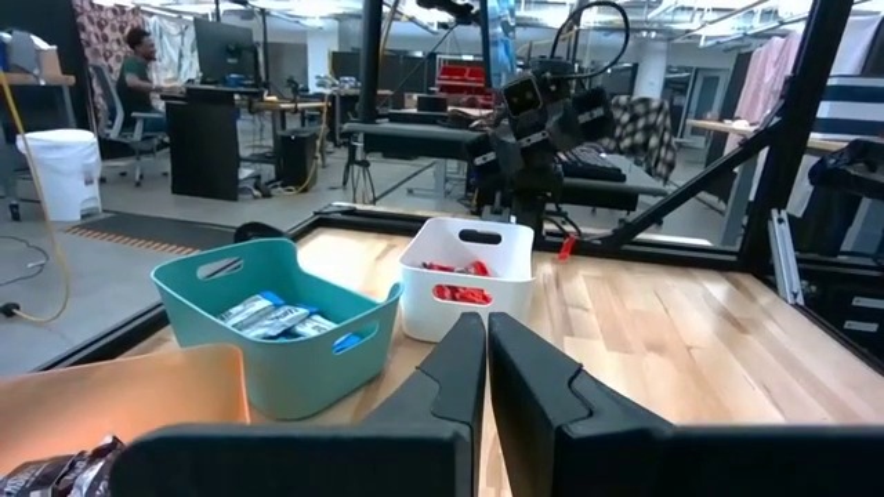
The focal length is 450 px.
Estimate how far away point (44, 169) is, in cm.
316.6
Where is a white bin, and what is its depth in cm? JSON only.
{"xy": [62, 147], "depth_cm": 315.1}
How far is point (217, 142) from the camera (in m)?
3.877
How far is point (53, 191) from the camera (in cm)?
324.0
